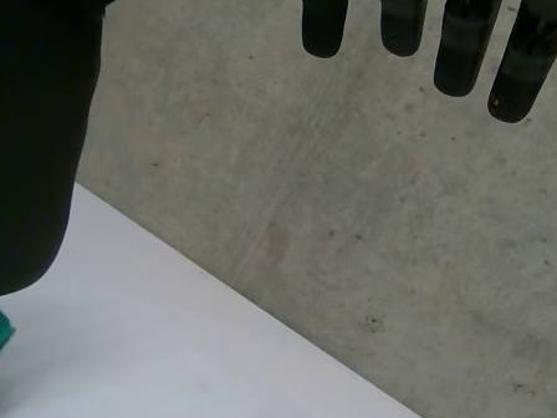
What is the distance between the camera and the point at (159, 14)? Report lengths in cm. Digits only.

79.6

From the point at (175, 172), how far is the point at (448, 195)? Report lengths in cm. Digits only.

41.6

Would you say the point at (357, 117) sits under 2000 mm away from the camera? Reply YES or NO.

YES

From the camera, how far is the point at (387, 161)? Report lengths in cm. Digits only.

66.2

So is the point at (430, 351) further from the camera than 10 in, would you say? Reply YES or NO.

YES

